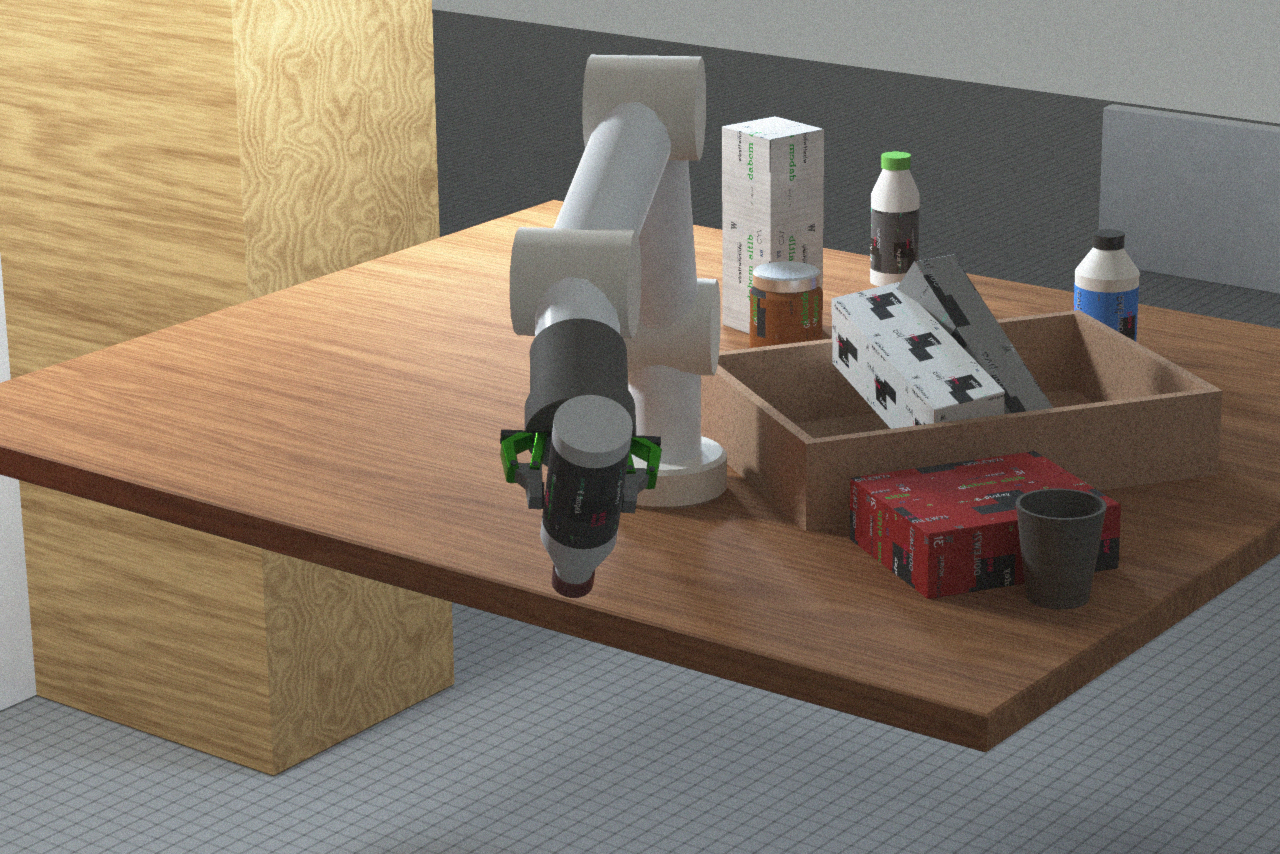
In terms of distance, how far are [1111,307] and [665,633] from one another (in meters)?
0.768

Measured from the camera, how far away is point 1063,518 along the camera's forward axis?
2223 millimetres

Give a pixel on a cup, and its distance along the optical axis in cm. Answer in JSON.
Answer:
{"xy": [1059, 545], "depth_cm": 223.1}

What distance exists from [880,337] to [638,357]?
23.0 cm

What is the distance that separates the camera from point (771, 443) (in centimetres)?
247.1

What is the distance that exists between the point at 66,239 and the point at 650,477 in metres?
1.928

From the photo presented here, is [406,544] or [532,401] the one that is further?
[406,544]

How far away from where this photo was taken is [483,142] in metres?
7.259

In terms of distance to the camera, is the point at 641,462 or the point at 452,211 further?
the point at 452,211

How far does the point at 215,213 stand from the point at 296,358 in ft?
2.648

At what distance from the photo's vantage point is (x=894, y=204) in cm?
306.8

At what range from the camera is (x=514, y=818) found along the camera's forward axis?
3738 mm

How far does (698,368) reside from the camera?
2450 mm

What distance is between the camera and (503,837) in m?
3.688

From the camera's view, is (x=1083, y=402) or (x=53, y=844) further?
(x=53, y=844)

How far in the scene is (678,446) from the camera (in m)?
2.475

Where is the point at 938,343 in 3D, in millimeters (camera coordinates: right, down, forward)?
(254, -71, 2531)

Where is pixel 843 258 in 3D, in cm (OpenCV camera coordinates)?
(21.9, -18.1, 320.7)
